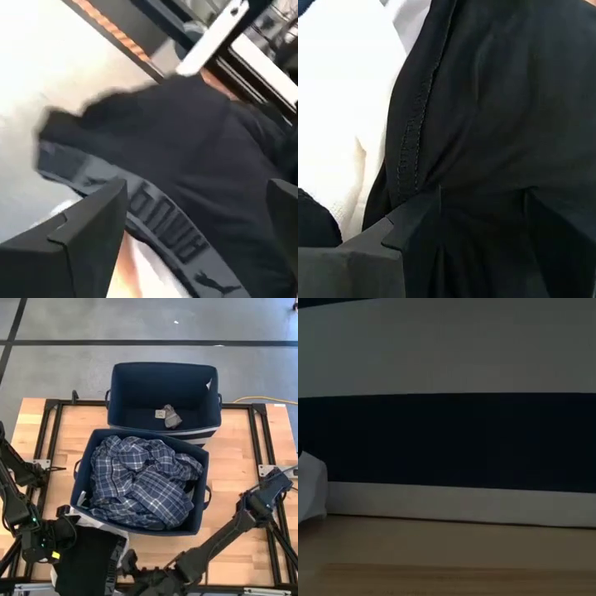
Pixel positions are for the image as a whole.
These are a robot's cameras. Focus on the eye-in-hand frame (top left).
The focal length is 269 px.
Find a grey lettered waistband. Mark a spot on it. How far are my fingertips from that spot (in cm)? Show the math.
Where the fingertips would meet: at (195, 195), depth ≈ 10.9 cm
Grey lettered waistband: at (170, 228), depth ≈ 19.5 cm
Forward = object depth - fingertip depth = 19.5 - 10.9 = 8.6 cm
Right of the fingertips ≈ -0.9 cm
Down from the fingertips ≈ 3.9 cm
Straight-line distance = √(forward² + right² + down²) = √(8.6² + (-0.9)² + 3.9²) = 9.5 cm
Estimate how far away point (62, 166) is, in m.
0.200
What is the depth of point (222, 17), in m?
0.335
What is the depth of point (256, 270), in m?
0.201
